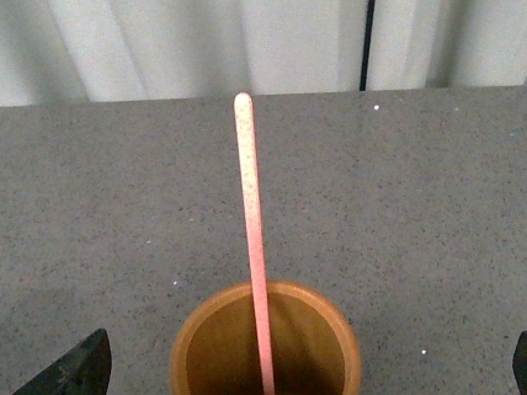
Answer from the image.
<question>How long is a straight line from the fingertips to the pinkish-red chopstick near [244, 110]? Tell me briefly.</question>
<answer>Estimated at 11.1 cm.</answer>
